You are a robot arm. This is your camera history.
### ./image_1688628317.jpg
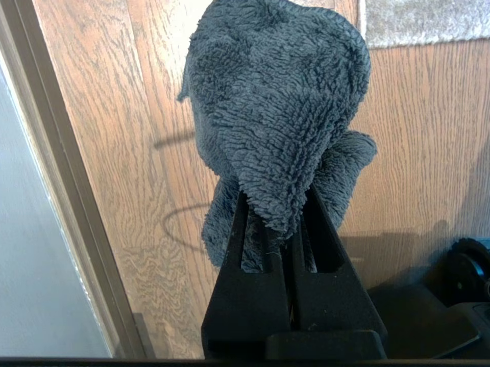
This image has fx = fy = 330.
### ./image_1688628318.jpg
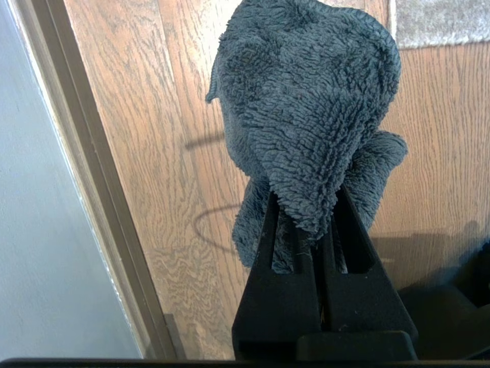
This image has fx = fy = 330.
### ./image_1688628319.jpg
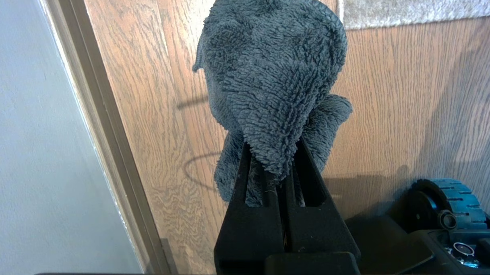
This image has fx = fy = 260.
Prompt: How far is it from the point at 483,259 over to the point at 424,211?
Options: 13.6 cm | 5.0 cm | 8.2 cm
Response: 13.6 cm

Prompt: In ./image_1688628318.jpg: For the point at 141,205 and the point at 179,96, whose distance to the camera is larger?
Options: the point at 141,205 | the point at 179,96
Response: the point at 141,205

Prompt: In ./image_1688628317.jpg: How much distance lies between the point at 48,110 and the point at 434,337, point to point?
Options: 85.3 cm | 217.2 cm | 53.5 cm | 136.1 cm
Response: 53.5 cm

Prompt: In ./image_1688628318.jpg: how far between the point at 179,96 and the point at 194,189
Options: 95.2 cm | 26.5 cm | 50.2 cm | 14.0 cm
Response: 14.0 cm

